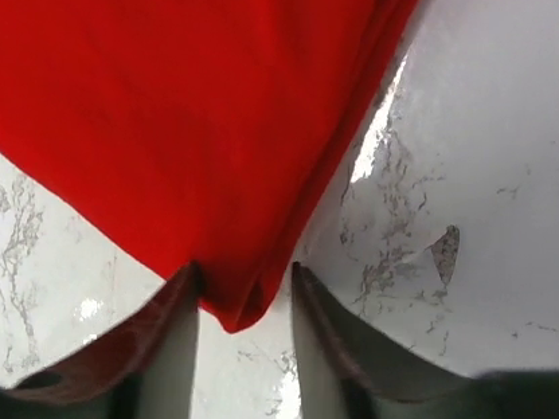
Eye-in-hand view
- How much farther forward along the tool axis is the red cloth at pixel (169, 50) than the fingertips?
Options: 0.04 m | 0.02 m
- 0.04 m
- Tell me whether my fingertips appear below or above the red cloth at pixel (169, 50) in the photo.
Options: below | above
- below
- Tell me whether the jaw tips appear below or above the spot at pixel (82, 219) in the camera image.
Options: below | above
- below
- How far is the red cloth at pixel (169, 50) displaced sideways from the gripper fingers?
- left: 0.02 m
